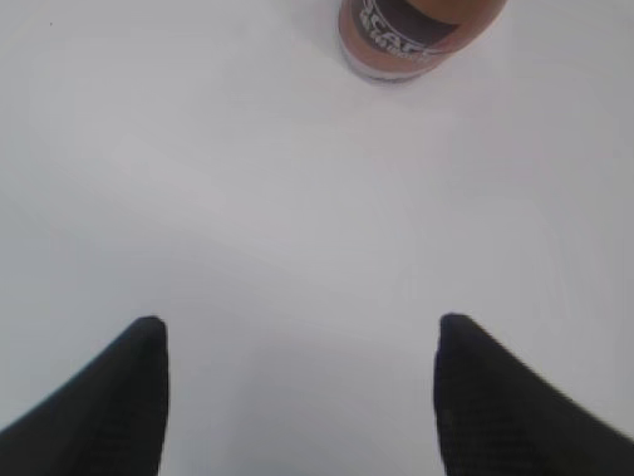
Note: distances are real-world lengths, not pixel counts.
point (84,278) to point (114,307) straight line:
1.9 centimeters
depth reading for point (114,307):
28.6 centimeters
point (37,58)–point (343,60) distance:
14.6 centimeters
point (37,58) camera range:
27.9 centimeters
line length point (623,337) to point (314,433):
16.9 centimeters
point (84,278) camera distance:
28.3 centimeters
